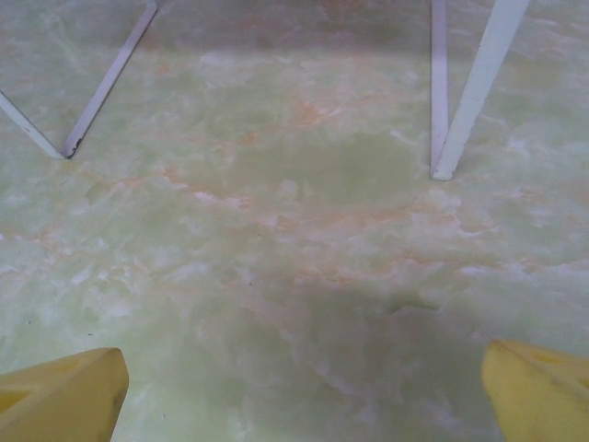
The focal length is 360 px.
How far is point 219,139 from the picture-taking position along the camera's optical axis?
10.75 inches

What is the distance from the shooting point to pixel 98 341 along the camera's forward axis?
0.679 feet

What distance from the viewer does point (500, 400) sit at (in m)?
0.089

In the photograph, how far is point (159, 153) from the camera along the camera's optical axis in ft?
0.894

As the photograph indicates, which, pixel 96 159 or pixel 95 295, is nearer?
pixel 95 295

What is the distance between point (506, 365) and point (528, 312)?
0.128 meters

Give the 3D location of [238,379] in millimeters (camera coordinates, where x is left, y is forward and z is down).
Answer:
(31, 189, 84)

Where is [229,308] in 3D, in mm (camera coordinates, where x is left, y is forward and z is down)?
(39, 208, 51)

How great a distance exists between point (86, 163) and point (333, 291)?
0.701ft

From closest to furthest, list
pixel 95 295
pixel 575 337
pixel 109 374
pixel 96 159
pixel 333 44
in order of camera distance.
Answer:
pixel 109 374 < pixel 575 337 < pixel 95 295 < pixel 96 159 < pixel 333 44

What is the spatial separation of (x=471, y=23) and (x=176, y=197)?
11.34 inches

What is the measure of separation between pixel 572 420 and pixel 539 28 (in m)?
0.340

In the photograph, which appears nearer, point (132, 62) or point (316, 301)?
point (316, 301)

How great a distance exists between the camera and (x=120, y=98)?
0.308 m

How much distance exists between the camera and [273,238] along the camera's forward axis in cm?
22.7

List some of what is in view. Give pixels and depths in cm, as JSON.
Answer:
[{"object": "desk", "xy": [467, 101], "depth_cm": 17.3}, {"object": "shelf legs", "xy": [479, 83], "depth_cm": 16.3}]

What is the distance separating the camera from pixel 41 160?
282 mm

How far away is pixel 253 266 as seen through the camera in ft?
0.721
